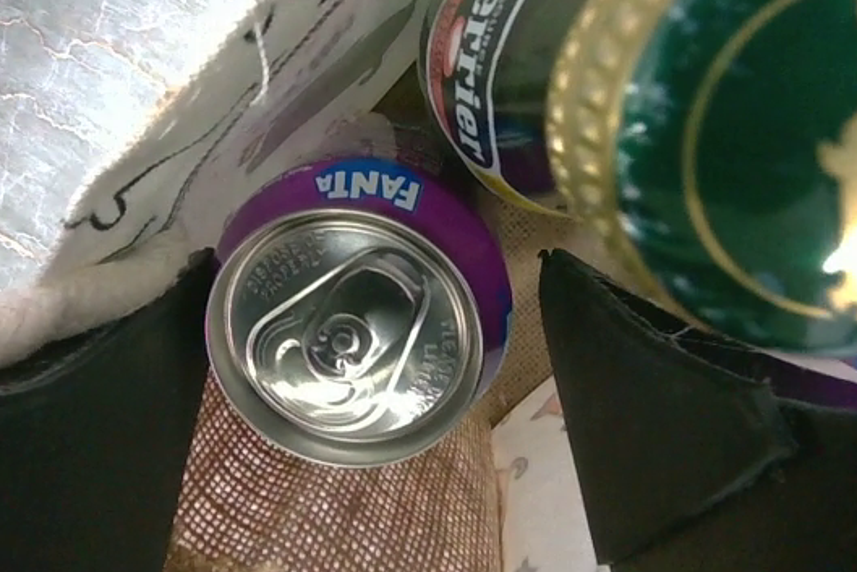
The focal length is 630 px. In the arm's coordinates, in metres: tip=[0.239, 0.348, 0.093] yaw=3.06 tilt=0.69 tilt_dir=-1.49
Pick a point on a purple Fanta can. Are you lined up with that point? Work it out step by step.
Purple Fanta can: pixel (358, 318)
Spot straight below the gripper: (377, 271)
Gap right in the image ≈ 0.002 m
Gap up in the image ≈ 0.002 m
Image right, in the arm's axes = (cos(yaw), sin(yaw)) = (cos(3.06), sin(3.06)) = (-0.997, 0.082)
Image up, in the arm's axes = (-sin(yaw), cos(yaw)) = (-0.082, -0.997)
Move = gap right × image right + gap up × image up = 0.002 × (-0.997, 0.082) + 0.002 × (-0.082, -0.997) = (-0.002, -0.002) m
Target = tip + move = (0.239, 0.348) + (-0.002, -0.002) = (0.237, 0.346) m
Distance to move = √((-0.002)² + (-0.002)²) = 0.003 m
Lined up (within 0.02 m)? 0.003 < 0.02, so yes
